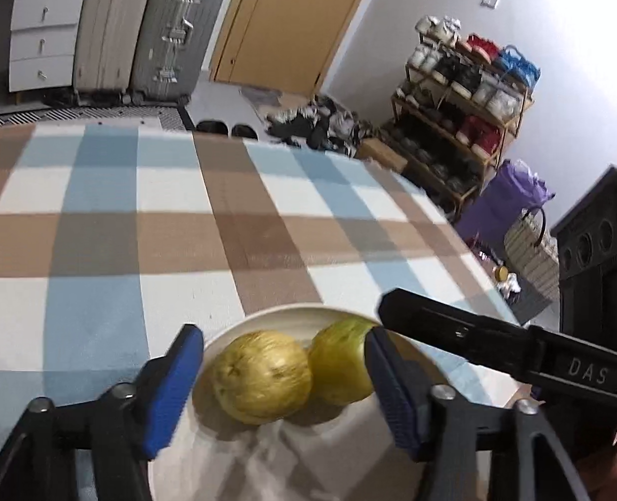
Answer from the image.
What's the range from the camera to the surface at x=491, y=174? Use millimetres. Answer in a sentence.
The surface at x=491, y=174 appears at a camera distance of 1477 millimetres.
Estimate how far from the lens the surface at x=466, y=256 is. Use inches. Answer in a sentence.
From the viewpoint of this photo, the surface at x=466, y=256 is 18.5 inches away.
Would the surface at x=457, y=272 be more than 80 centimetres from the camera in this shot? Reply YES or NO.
NO
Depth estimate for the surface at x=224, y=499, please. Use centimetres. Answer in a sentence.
Along the camera's viewing axis, the surface at x=224, y=499 is 12.4 centimetres out.
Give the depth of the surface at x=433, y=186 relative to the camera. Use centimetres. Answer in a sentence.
The surface at x=433, y=186 lies at roughly 169.5 centimetres from the camera.
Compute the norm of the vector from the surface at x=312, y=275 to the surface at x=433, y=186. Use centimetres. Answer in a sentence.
The direct distance between the surface at x=312, y=275 and the surface at x=433, y=186 works out to 163.8 centimetres.
